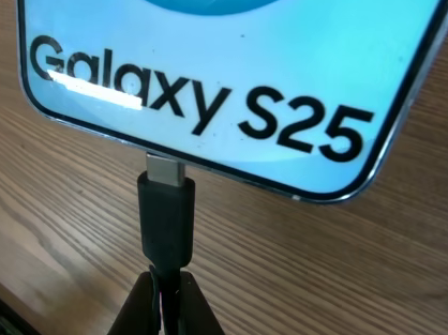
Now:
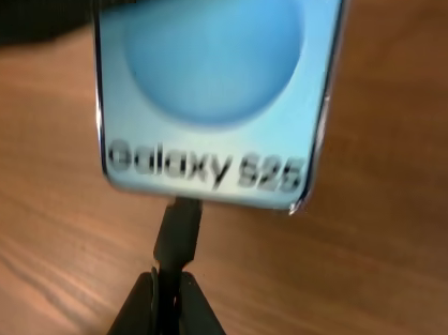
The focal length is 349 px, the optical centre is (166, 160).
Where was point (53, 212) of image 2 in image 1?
[50, 150]
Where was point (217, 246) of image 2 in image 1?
[225, 205]
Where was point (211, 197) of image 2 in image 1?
moved
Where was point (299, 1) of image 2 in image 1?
out of view
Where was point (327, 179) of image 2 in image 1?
hidden
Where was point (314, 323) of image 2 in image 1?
[324, 299]
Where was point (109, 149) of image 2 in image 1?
moved
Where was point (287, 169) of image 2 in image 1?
moved
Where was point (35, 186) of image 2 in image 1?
[34, 121]
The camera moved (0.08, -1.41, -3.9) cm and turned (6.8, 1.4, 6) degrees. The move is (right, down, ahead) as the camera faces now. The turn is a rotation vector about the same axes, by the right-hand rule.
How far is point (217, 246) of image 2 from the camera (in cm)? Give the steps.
In image 1: (225, 205)
Lens distortion: small
Corrected for the turn = (225, 205) rotated by (-6.8, -1.4, -6) degrees = (224, 241)
Shift in x = 224 − 217 = 7 px, too small to triangulate
Estimated depth ≈ 33.1 cm
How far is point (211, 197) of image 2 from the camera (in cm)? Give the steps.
In image 1: it moved, so can't triangulate
Estimated depth ≈ 11.4 cm
